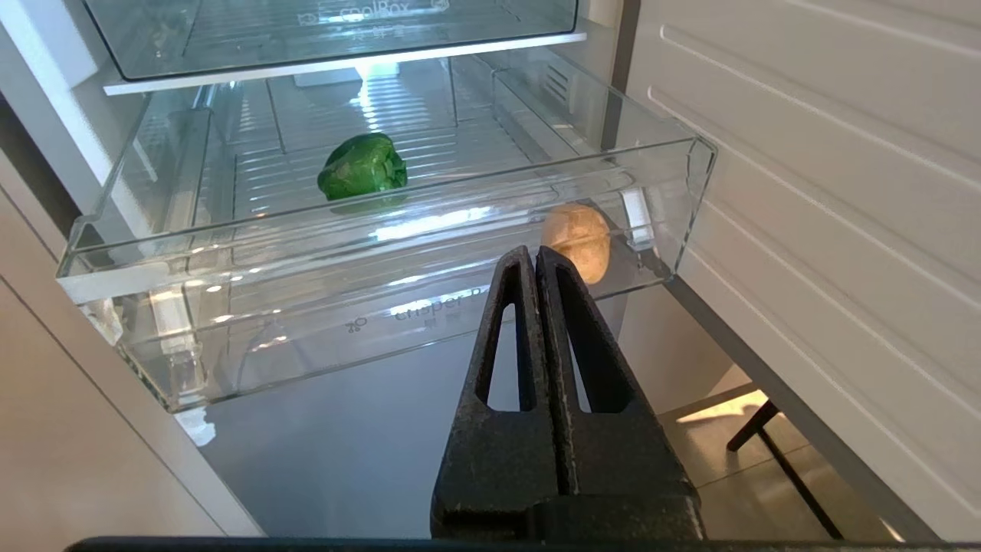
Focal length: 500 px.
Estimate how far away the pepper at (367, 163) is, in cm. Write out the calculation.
Physical span ≈ 8.5 cm
Edges: (319, 172), (401, 157)
Apparent span = √((401 − 319)² + (172 − 157)²) = 83 px
Distance from the camera = focal length × physical span / apparent span = 500 × 8.5 / 83 = 51.2 cm
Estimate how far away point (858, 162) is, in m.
0.310
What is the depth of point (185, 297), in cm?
32.0
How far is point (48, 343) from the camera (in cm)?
57.0
